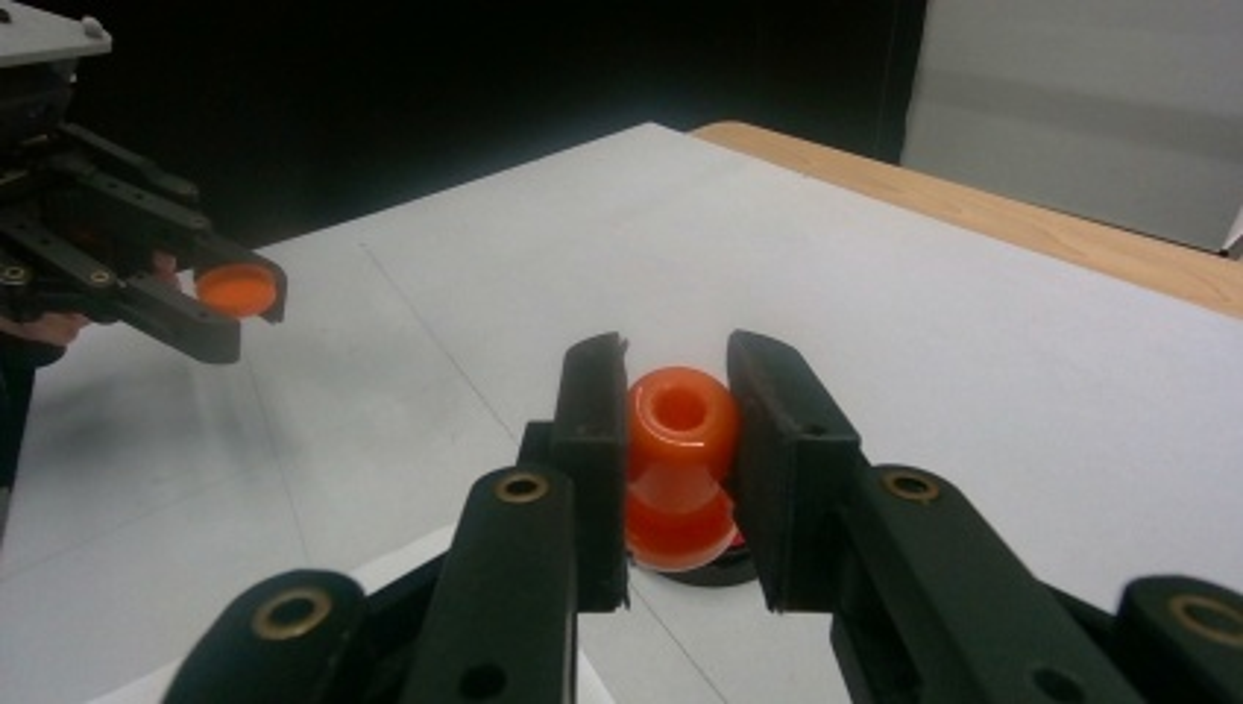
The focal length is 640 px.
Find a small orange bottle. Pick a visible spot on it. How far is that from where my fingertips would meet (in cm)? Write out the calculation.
Where the fingertips would meet: at (670, 388), depth ≈ 11.2 cm
Small orange bottle: at (684, 412), depth ≈ 9.7 cm
Forward = object depth − fingertip depth = 9.7 − 11.2 = -1.5 cm
Right of the fingertips ≈ 0.1 cm
Down from the fingertips ≈ 0.3 cm
Straight-line distance = √(forward² + right² + down²) = √((-1.5)² + 0.1² + 0.3²) = 1.5 cm
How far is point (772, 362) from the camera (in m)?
0.09
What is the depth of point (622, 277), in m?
0.39
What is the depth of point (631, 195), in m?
0.48
